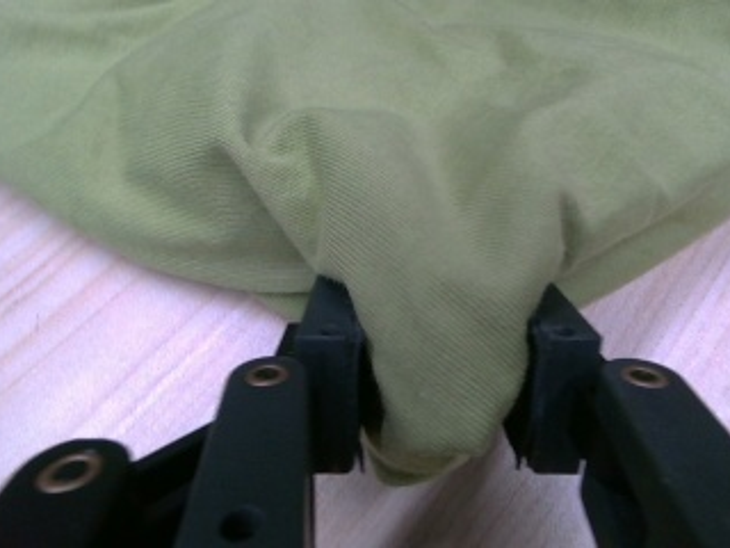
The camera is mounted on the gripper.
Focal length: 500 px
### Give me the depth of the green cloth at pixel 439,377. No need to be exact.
8cm

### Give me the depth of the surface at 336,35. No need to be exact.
13cm

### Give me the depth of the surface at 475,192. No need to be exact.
9cm

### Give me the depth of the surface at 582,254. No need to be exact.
9cm

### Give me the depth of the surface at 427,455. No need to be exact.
8cm

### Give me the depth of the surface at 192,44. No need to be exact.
12cm

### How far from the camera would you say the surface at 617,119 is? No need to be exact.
10cm

